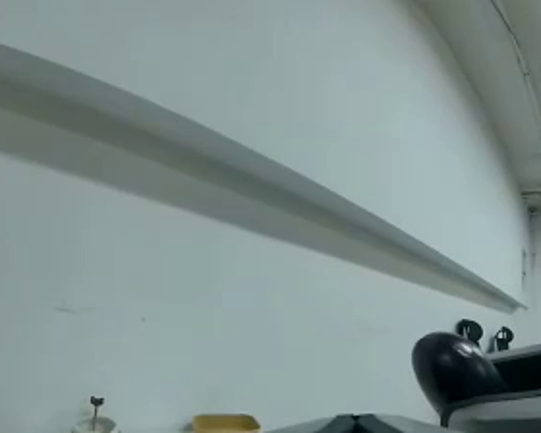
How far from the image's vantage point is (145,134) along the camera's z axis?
0.768 m

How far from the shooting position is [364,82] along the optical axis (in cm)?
110.4

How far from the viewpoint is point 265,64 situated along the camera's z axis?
0.832 metres

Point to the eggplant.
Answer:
(455, 362)

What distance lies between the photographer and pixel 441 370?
0.374ft

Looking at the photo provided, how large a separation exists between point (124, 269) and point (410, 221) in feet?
3.505

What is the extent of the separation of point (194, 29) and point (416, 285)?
4.799 feet

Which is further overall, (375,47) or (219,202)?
(375,47)

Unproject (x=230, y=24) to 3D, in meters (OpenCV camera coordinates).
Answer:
(-0.128, -0.528, 0.780)

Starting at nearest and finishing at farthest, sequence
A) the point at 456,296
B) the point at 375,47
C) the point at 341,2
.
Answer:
1. the point at 341,2
2. the point at 375,47
3. the point at 456,296

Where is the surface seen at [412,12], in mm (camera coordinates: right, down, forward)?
(791, -1321, 1551)

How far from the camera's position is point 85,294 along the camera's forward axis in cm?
63.5

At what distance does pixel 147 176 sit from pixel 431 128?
4.624 ft

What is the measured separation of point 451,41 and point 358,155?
1746mm

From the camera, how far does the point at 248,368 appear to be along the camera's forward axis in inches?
32.00

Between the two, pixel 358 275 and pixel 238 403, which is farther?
pixel 358 275

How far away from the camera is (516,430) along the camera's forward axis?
0.074 metres

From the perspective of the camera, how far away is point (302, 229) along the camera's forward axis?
101.6cm
